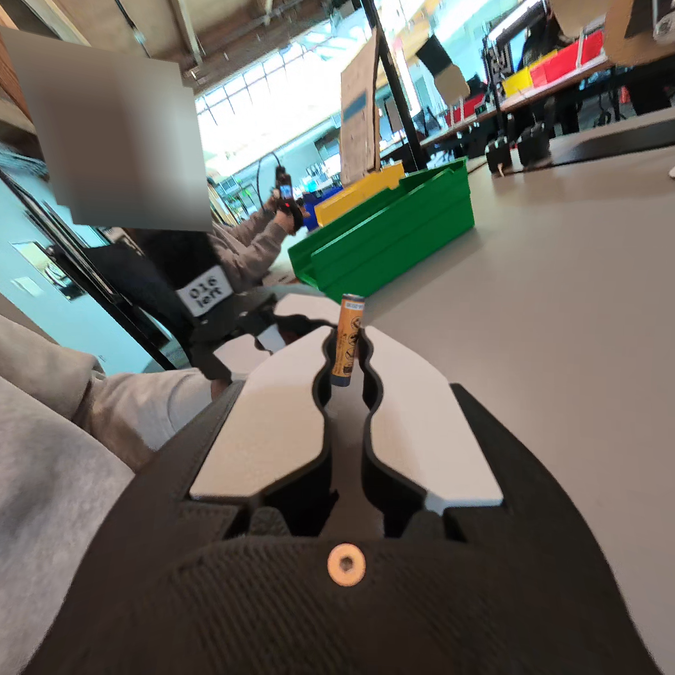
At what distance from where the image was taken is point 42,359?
32.4cm

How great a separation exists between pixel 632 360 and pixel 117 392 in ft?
1.509

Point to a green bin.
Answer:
[387,236]

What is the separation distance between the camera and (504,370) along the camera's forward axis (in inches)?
9.35

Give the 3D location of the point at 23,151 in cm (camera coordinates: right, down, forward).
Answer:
(-433.5, -256.9, 461.4)

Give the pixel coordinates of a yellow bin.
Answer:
[359,194]

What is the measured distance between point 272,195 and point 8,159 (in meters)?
5.352

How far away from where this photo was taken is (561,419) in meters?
0.184

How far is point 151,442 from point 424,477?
349 millimetres

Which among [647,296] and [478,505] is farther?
[647,296]

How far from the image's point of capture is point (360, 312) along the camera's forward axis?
13.9 cm

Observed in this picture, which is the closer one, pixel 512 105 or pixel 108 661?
pixel 108 661

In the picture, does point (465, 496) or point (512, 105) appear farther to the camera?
point (512, 105)

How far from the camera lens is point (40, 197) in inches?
184.13

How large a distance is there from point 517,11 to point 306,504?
100.96 inches

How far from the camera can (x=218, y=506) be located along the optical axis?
0.062 metres

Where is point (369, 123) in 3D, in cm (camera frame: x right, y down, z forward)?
(12.4, -79.8, 120.0)

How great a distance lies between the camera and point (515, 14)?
1.692m

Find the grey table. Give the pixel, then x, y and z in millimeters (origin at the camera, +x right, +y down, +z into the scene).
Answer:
[582,317], at (194, -15, 242)

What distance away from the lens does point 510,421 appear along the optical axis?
0.200 meters
